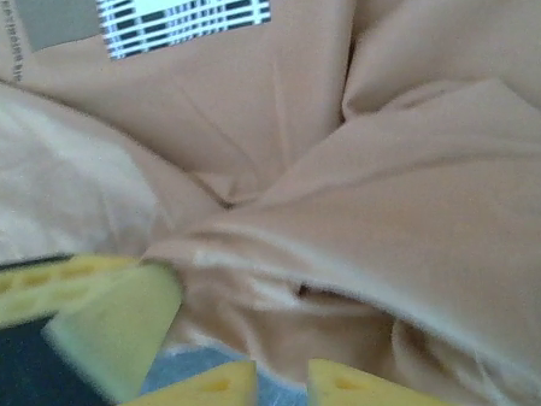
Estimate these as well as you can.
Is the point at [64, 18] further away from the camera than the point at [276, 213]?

yep

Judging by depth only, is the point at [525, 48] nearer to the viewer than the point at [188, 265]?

yep

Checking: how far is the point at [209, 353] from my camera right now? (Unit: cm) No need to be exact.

21cm

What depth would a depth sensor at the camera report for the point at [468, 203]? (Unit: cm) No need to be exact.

12cm

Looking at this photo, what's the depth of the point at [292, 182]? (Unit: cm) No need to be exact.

14cm

